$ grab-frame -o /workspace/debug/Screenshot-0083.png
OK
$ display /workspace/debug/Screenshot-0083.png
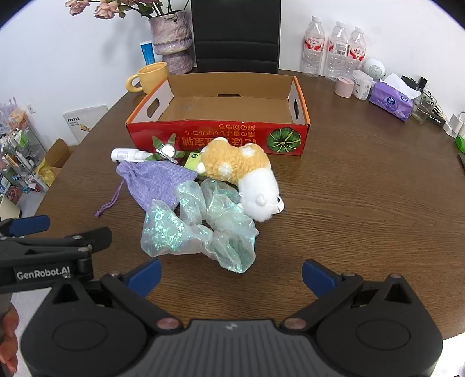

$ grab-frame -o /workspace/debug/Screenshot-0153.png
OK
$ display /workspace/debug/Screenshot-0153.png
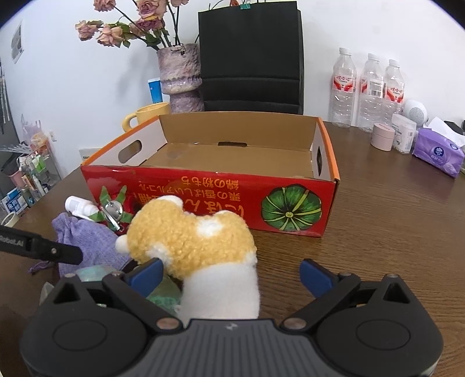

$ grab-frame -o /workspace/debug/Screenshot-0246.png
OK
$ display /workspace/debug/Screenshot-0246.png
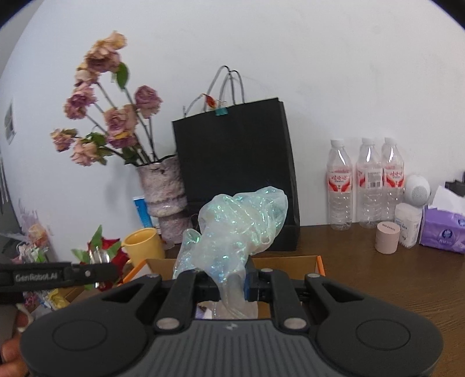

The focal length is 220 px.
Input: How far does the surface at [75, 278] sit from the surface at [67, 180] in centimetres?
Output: Best guess: 106.4 centimeters.
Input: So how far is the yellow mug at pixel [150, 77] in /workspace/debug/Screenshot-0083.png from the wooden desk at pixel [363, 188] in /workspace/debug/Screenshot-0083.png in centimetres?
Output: Just about 61.9 centimeters.
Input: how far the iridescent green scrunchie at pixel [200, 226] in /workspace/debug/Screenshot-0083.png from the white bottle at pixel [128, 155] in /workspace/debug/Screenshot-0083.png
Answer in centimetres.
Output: They're about 22.8 centimeters apart.
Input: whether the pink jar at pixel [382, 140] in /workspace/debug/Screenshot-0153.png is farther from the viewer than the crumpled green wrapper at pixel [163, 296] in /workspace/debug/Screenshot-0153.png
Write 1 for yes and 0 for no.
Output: 1
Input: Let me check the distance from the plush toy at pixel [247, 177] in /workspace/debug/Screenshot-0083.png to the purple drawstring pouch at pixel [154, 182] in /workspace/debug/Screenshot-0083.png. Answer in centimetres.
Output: approx 15.4 centimeters
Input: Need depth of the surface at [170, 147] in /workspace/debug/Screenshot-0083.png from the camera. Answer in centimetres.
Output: Approximately 35.4 centimeters.
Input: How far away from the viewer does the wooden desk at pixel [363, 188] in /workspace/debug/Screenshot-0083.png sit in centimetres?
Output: It's 33.2 centimeters away.
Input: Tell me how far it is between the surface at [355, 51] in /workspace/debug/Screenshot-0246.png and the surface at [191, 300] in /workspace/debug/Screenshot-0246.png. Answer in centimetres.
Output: Straight line: 59.3 centimeters.
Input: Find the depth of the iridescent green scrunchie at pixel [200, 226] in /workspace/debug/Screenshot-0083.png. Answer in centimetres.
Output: About 26.0 centimeters from the camera.
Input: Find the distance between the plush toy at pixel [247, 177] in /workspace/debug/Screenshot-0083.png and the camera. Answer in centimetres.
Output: 29.5 centimeters.
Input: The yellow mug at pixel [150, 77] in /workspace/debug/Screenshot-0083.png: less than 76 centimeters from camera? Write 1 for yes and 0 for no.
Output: 1
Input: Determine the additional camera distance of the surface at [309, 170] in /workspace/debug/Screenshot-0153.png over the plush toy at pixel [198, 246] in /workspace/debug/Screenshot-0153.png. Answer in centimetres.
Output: Just about 18.1 centimeters.
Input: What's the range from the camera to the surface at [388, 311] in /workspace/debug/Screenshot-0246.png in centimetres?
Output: Around 5.1 centimeters.
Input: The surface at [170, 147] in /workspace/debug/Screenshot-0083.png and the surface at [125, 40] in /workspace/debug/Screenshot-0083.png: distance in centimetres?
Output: It's about 70.6 centimeters.
